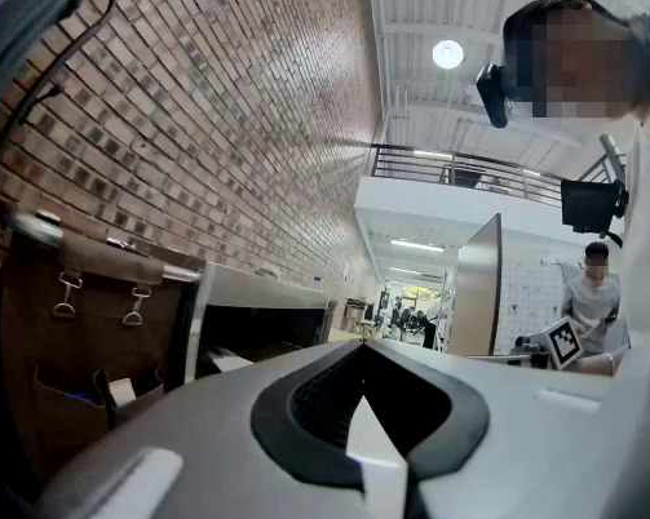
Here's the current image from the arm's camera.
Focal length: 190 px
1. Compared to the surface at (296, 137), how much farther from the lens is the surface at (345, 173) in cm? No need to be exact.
Approx. 101 cm.
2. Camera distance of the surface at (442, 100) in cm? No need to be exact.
Approx. 286 cm.
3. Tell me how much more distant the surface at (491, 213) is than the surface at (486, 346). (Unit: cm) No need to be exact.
Approx. 130 cm.
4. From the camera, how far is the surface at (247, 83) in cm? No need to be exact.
Approx. 74 cm.
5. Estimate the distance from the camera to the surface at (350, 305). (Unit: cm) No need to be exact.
Approx. 335 cm.
